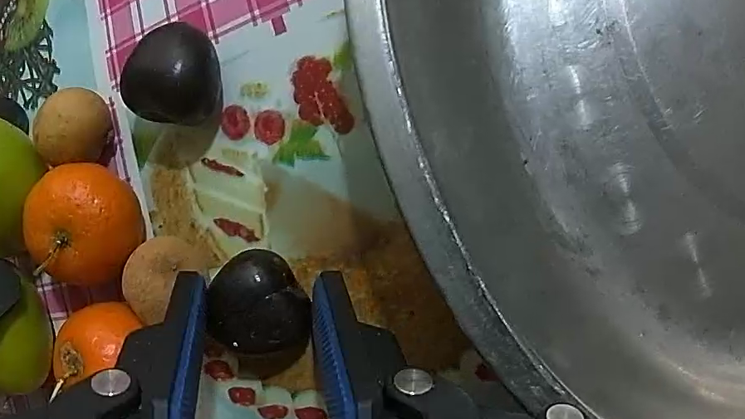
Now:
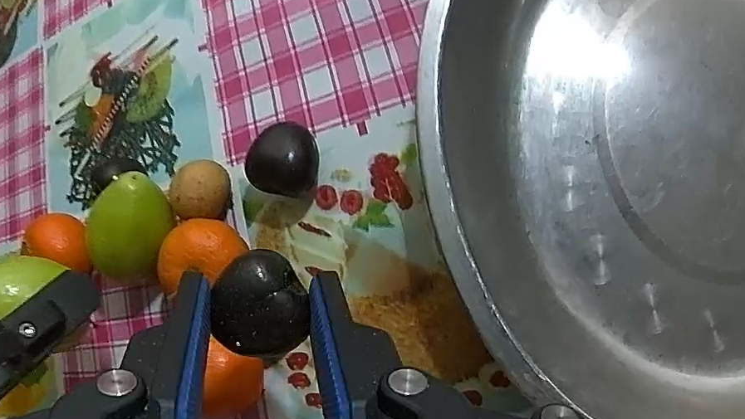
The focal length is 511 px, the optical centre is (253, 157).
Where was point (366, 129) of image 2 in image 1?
[284, 26]
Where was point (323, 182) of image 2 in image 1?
[230, 101]
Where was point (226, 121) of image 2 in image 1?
[110, 35]
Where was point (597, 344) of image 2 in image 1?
[626, 321]
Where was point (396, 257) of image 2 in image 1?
[335, 201]
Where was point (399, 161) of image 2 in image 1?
[332, 66]
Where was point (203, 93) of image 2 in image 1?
[84, 4]
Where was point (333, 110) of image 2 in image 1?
[239, 5]
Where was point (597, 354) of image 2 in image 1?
[627, 336]
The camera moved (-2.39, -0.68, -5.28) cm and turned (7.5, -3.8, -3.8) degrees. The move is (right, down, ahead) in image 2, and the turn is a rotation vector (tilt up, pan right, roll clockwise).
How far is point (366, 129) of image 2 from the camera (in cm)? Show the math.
In image 1: (284, 26)
Lens distortion: small
With the camera's turn undone = (284, 26) rotated by (-7.5, 3.8, 3.8) degrees = (323, 98)
Parallax in x = 323 - 366 = -43 px
Pixels from centre = 323 - 253 = 70 px
Depth = (focal length · move right - pixels from centre · move ahead) / parallax = (511 · (-2.39) - 70 · (-5.28)) / (-43) = (-1221.29 - (-369.6)) / (-43) = -851.69 / (-43) = 19.8 cm
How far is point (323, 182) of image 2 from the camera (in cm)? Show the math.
In image 1: (230, 101)
Lens distortion: small
With the camera's turn undone = (230, 101) rotated by (-7.5, 3.8, 3.8) degrees = (265, 168)
Parallax in x = 265 - 323 = -58 px
Pixels from centre = 265 - 253 = 12 px
Depth = (focal length · move right - pixels from centre · move ahead) / parallax = (511 · (-2.39) - 12 · (-5.28)) / (-58) = (-1221.29 - (-63.36)) / (-58) = -1157.93 / (-58) = 20.0 cm
